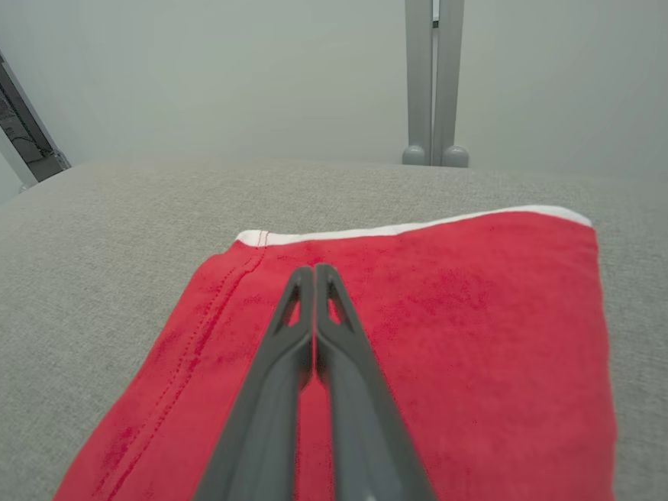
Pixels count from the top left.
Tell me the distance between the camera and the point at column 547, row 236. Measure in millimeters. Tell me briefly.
Roughly 136 millimetres.
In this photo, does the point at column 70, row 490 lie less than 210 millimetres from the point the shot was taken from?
yes
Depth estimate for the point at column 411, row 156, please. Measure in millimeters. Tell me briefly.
655 millimetres.
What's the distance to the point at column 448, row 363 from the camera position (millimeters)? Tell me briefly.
119 millimetres.
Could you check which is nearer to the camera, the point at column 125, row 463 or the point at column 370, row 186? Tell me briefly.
The point at column 125, row 463 is closest.
